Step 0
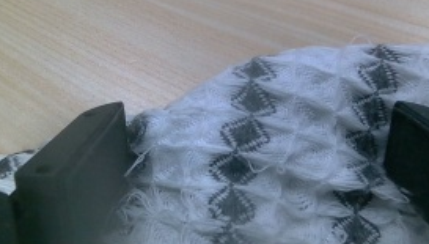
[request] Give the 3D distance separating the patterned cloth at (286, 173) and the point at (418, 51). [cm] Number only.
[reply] 5.6
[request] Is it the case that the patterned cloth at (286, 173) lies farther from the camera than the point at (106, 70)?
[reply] No.
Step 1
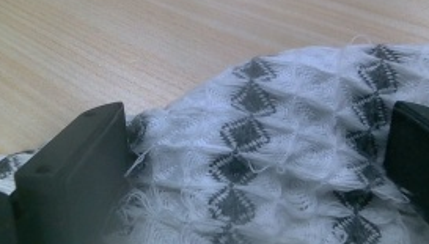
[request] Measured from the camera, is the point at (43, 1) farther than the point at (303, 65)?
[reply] Yes.
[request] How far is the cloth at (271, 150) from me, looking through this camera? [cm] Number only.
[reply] 8.6
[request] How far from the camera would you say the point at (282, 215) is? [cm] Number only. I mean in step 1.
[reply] 8.3
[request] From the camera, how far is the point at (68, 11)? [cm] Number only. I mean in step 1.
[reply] 15.0
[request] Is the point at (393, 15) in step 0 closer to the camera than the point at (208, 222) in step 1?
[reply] No.
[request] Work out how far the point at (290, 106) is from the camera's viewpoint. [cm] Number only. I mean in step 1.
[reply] 9.2
